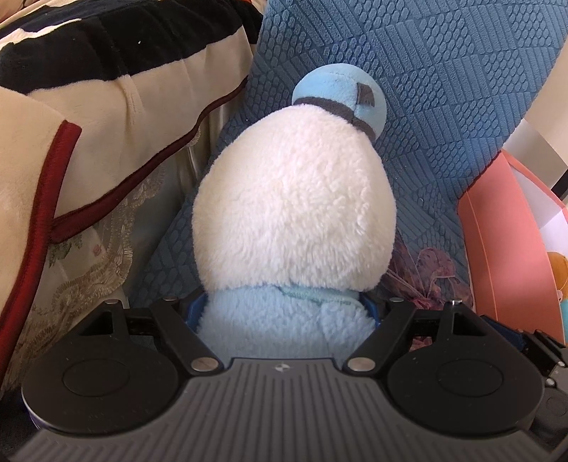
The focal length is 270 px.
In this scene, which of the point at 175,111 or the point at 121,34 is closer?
the point at 121,34

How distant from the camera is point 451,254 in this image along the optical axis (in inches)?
12.28

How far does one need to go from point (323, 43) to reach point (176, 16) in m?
0.169

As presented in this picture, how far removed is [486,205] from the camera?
0.297 m

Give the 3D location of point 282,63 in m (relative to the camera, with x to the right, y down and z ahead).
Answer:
(-0.003, -0.199, 0.283)

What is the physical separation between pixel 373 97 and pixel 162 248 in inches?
8.18

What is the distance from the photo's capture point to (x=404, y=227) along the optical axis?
12.43 inches

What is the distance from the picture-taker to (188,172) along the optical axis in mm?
286

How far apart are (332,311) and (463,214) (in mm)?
362

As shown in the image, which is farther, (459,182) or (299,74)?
(459,182)

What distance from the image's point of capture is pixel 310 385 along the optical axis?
54 mm

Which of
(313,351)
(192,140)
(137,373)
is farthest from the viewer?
(192,140)

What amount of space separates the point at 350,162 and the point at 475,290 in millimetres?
308

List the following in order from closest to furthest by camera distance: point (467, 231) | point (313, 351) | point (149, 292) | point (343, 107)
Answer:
point (313, 351) → point (343, 107) → point (149, 292) → point (467, 231)

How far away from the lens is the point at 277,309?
93mm

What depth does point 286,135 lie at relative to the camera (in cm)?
11.0

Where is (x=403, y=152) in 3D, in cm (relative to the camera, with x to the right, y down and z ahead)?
(17.3, -10.7, 35.1)

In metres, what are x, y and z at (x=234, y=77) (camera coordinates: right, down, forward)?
(-0.062, -0.183, 0.289)

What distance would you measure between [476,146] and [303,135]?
0.334 meters

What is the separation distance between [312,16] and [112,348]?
333 millimetres

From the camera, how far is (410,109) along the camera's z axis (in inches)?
11.91

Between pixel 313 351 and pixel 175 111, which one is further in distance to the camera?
pixel 175 111

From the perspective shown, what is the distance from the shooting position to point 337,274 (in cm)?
9.8
